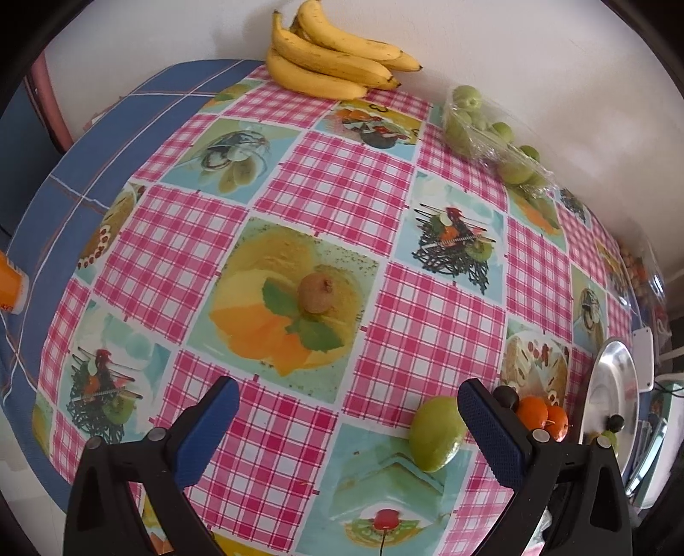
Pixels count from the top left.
- I'm curious, is the small brown fruit located at [315, 294] wider than 1 centimeter?
- Yes
- To get to the small brown fruit located at [315, 294] in this view, which way must the smooth green mango slide, left or right?
- Left
- In the image, does the small brown fruit located at [315, 294] appear up or down from the smooth green mango?
- Up
